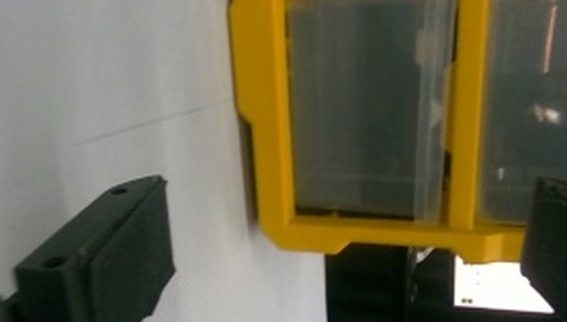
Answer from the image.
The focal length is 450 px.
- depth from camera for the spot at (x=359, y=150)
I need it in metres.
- 0.23 metres
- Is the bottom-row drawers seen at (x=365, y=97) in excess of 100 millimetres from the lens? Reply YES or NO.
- YES
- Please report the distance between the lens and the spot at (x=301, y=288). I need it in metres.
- 0.36 metres
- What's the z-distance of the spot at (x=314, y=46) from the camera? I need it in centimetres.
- 23 centimetres
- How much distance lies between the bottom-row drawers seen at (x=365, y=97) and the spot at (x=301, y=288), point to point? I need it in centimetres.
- 20 centimetres
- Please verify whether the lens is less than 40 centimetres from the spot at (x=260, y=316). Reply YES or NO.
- YES
